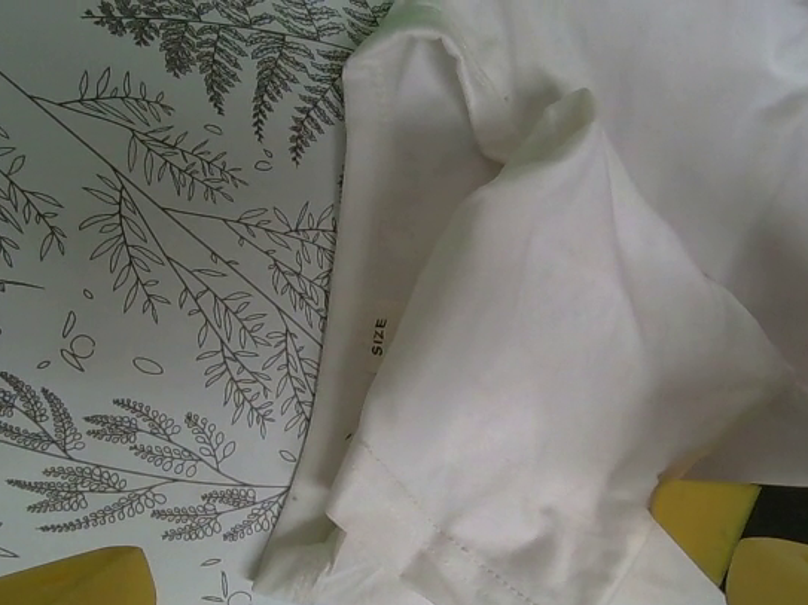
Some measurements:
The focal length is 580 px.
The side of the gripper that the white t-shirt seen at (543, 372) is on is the right.
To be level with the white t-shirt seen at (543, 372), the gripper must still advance 4 inches.
